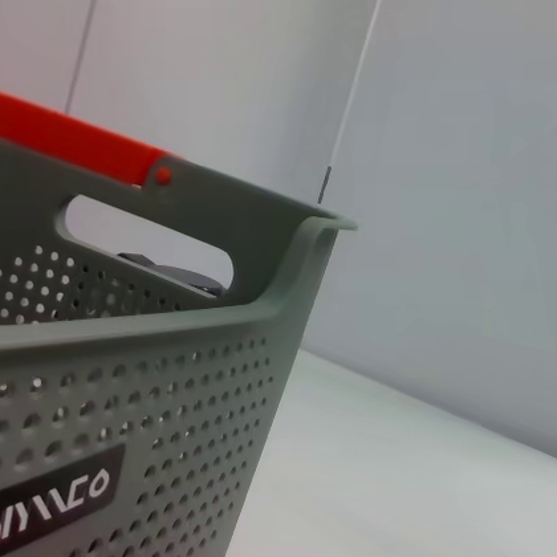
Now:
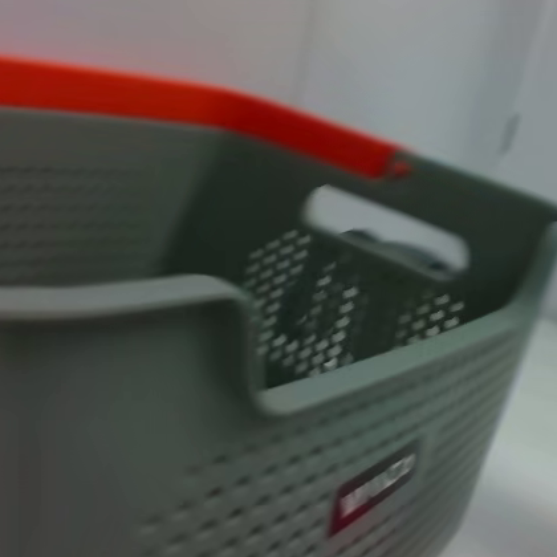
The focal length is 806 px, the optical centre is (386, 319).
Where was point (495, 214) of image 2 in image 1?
[264, 224]
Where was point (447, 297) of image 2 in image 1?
hidden
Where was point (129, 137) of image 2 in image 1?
out of view
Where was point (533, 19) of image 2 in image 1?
[348, 73]
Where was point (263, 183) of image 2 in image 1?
[6, 189]
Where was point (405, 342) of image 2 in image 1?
[167, 372]
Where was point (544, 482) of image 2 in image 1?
[330, 534]
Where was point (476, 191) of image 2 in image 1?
[245, 200]
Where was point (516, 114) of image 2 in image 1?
[332, 167]
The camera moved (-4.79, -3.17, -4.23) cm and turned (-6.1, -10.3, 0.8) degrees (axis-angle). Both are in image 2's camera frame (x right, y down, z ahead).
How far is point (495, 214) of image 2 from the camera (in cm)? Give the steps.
Match in image 1: (264, 224)
Lens distortion: small
Without the rotation = (264, 224) rotated by (6.1, 10.3, -0.8) degrees = (407, 138)
Parallax in x = 407 - 495 = -88 px
Pixels from centre = 407 - 386 = 21 px
Depth = (focal length * move right - pixels from centre * move ahead) / parallax = (806 * (-4.79) - 21 * (-4.23)) / (-88) = (-3860.74 - (-88.83)) / (-88) = -3771.91 / (-88) = 42.9 cm
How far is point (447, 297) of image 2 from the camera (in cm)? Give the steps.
Match in image 1: hidden, so can't triangulate
Depth by eye ≈ 46.3 cm
